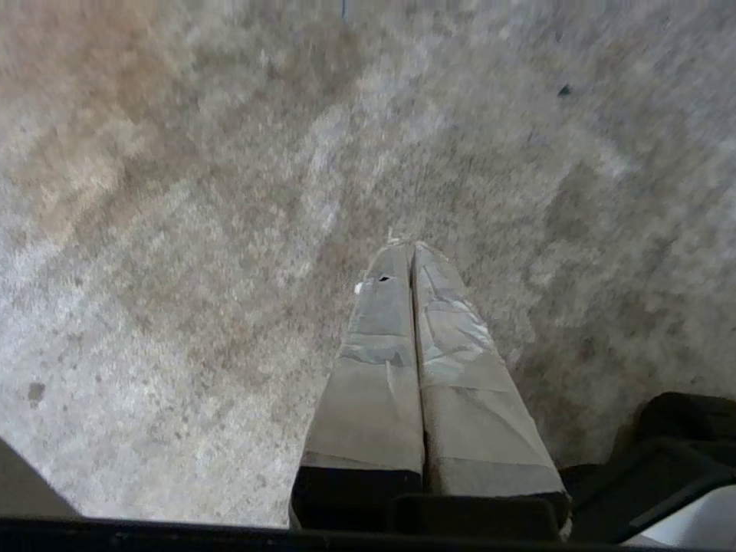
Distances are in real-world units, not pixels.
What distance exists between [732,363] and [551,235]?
0.25 metres

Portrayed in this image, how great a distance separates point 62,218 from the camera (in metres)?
0.54

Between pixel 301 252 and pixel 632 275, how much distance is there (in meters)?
0.36

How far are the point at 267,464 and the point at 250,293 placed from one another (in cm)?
19.6

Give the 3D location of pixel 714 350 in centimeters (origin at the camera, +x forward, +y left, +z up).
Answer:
(55.1, -38.3, -8.3)

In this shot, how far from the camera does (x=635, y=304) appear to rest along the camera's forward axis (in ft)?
1.80

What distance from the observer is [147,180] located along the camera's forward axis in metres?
0.54

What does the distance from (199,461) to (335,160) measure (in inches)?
14.63

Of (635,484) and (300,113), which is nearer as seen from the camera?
(635,484)

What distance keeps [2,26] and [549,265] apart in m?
0.65

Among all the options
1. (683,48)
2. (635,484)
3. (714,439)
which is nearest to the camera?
(635,484)

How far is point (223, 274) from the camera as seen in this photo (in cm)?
54.5

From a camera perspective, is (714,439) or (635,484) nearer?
(635,484)

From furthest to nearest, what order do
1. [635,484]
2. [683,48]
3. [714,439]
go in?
1. [683,48]
2. [714,439]
3. [635,484]

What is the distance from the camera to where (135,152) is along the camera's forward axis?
1.762ft

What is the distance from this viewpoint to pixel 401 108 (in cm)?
53.4

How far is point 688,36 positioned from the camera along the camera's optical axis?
529 mm

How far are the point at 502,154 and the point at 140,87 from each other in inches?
15.61

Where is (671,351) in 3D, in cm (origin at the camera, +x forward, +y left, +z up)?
(55.1, -33.5, -8.4)

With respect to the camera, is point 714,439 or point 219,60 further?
point 219,60

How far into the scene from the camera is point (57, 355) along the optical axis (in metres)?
0.55

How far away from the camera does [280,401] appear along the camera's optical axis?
55.4cm

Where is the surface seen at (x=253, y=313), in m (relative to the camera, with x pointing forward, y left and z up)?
(0.547, 0.128, -0.042)
